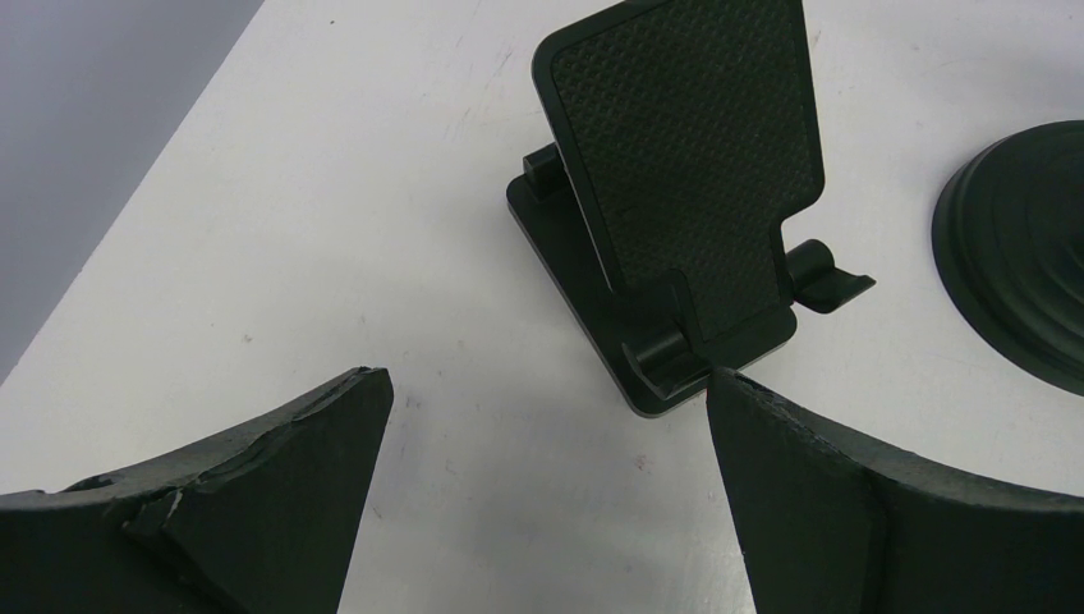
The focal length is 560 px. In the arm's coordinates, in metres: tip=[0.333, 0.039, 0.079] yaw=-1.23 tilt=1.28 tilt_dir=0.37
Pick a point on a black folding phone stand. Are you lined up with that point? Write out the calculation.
Black folding phone stand: at (652, 204)
Where the gripper would land, going straight down: (559, 431)
Offset right in the picture ~ 0.030 m
Offset up in the picture ~ 0.043 m
Picture right, in the arm's axes = (cos(yaw), sin(yaw)) = (cos(-1.23), sin(-1.23)) = (0.334, -0.942)
Picture up, in the arm's axes = (-sin(yaw), cos(yaw)) = (0.942, 0.334)
Move = offset right * picture right + offset up * picture up = 0.030 * (0.334, -0.942) + 0.043 * (0.942, 0.334) = (0.051, -0.014) m
New position = tip + move = (0.333, 0.039) + (0.051, -0.014) = (0.384, 0.025) m
Distance to move = sqrt(0.051**2 + (-0.014)**2) = 0.053 m
Lined up (within 0.02 m)? 0.053 >= 0.02, so no
